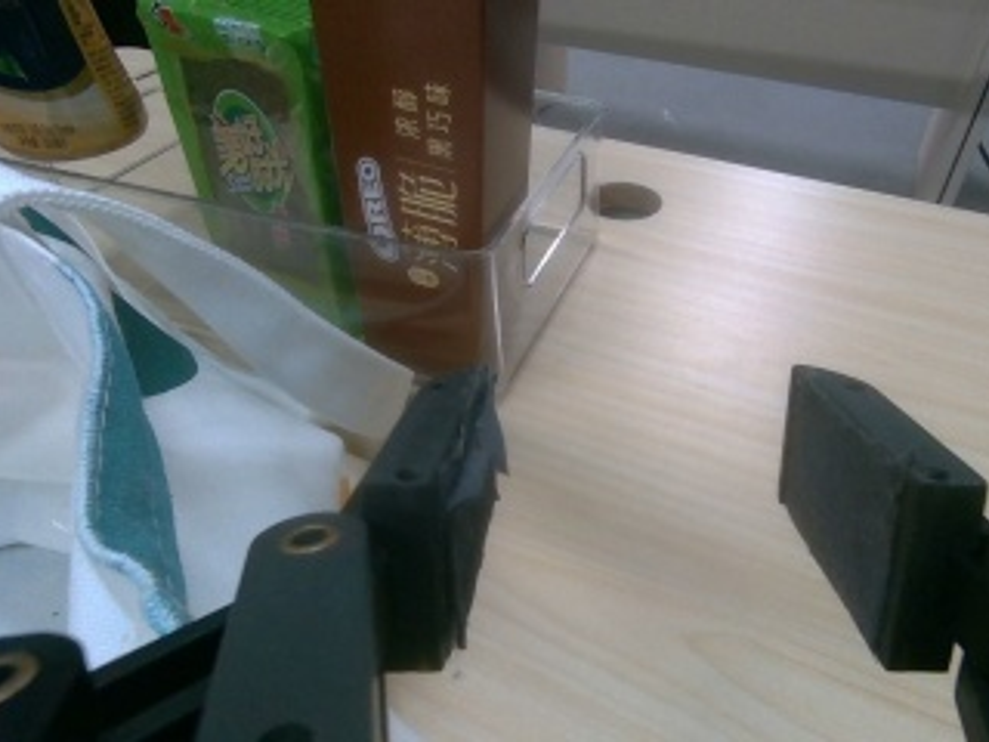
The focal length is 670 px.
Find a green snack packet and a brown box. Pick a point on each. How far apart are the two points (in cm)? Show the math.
Green snack packet: pixel (233, 44), depth ≈ 24.6 cm
Brown box: pixel (431, 60), depth ≈ 19.9 cm
Offset in the image plane ≈ 8.8 cm
Depth offset = 24.6 - 19.9 = 4.7 cm
Distance = sqrt(offset in the image plane^2 + depth offset^2) = sqrt(8.8^2 + 4.7^2) = 10.0 cm
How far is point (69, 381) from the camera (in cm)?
26.9
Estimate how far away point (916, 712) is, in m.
0.201
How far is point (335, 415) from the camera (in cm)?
18.9
